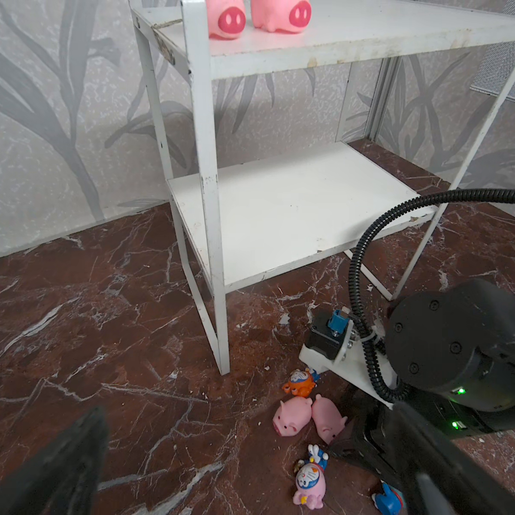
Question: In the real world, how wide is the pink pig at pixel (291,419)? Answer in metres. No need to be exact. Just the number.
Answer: 0.04

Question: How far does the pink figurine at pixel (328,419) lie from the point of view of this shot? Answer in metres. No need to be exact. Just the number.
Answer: 0.34

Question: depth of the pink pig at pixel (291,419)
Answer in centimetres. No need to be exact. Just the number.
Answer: 32

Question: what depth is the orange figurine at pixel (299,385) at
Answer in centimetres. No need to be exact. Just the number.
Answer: 35

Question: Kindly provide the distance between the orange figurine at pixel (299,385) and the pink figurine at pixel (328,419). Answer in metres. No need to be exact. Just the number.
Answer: 0.05

